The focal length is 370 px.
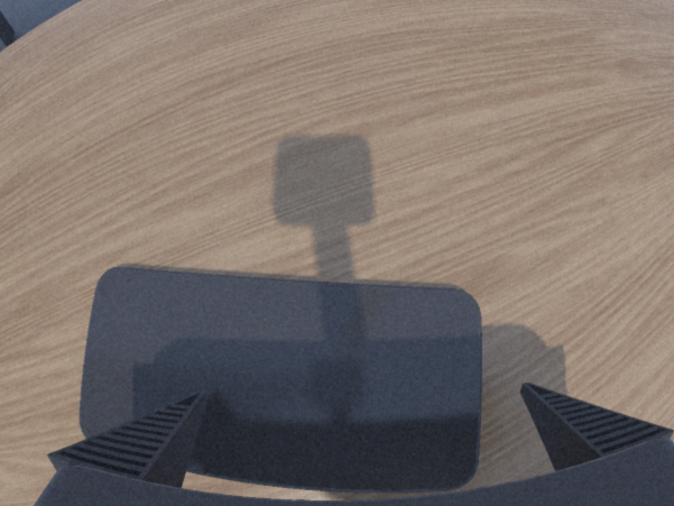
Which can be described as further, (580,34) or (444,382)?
(580,34)

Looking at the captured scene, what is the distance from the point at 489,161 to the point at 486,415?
0.11 m

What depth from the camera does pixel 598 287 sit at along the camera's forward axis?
13.9 centimetres

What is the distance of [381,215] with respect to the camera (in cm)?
15.0

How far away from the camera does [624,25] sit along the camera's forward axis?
22.4cm

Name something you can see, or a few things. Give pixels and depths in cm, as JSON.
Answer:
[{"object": "phone", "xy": [294, 376], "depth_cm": 12.0}]

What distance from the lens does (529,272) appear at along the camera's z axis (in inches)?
5.57

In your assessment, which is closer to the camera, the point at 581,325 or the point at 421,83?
the point at 581,325

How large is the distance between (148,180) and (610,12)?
0.41 meters

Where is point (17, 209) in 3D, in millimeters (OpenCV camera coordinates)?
(-185, -26, 153)

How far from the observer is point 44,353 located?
127 millimetres

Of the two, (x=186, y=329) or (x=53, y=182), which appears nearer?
(x=186, y=329)

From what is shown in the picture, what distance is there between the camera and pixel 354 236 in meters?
0.15

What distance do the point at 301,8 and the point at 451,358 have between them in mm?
223

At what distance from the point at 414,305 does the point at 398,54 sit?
0.14 metres

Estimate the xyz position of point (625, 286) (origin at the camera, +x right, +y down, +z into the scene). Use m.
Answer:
(0.140, 0.016, 0.139)

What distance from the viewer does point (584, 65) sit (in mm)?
192

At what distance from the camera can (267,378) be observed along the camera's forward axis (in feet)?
0.39
